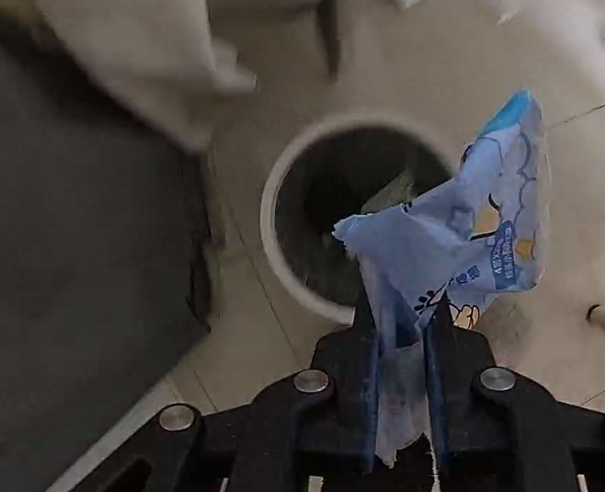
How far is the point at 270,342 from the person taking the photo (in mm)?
797

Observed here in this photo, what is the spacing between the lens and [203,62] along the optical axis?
380 millimetres

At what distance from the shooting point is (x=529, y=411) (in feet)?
0.21

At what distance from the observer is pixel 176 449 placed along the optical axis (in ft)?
0.22

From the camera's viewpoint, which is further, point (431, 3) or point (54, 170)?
point (431, 3)

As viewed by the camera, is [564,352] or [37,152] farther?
[564,352]

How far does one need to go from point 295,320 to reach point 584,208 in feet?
1.92

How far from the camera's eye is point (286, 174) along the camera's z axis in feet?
1.67

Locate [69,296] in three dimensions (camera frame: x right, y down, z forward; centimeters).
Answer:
(-23.1, 5.6, 38.6)

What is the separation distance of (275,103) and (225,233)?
0.796 ft

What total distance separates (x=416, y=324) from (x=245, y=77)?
0.53 m

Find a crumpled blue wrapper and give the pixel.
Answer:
(466,236)

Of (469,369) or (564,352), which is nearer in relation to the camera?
(469,369)

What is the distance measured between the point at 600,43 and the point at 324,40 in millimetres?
596

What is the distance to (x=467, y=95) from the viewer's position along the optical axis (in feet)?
2.29

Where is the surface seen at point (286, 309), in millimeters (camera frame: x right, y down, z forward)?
(-31, 114, 784)

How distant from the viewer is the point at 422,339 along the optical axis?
10.0 cm

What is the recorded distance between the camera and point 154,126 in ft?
1.88

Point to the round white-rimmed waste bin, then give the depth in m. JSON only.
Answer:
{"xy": [281, 261], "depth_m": 0.509}
